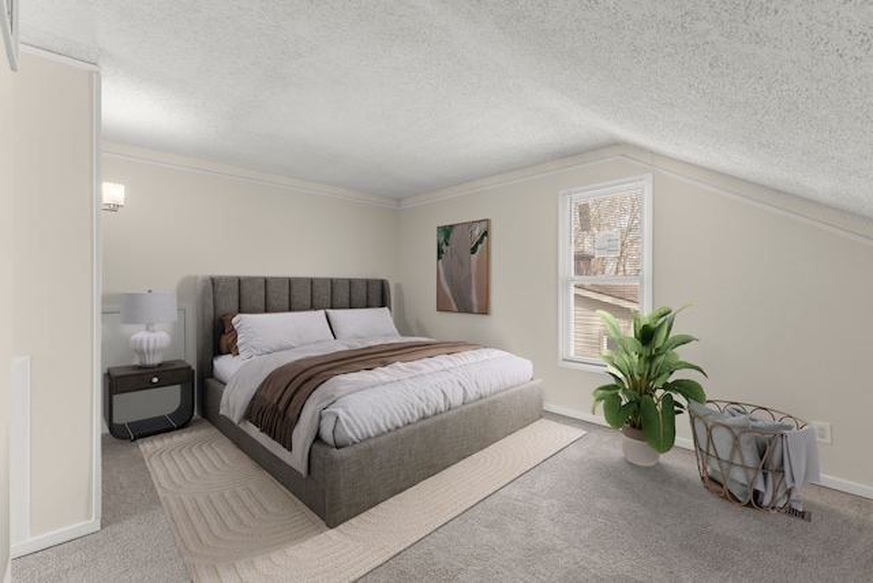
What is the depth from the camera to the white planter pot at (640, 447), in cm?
265.6
